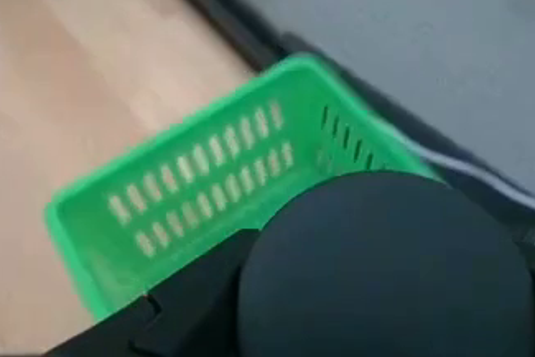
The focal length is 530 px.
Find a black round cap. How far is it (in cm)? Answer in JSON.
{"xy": [389, 334], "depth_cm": 7.3}
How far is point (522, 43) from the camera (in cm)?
134.3
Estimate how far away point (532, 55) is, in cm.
132.2
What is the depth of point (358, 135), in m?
0.196
